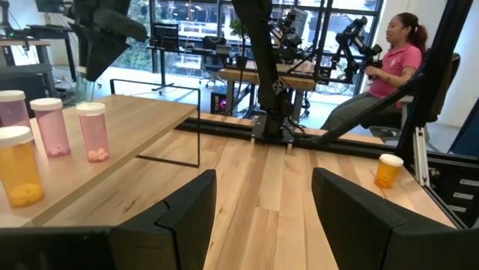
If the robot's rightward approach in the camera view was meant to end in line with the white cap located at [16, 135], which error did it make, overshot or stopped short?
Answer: overshot
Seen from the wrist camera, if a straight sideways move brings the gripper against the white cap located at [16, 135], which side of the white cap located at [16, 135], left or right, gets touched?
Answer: right
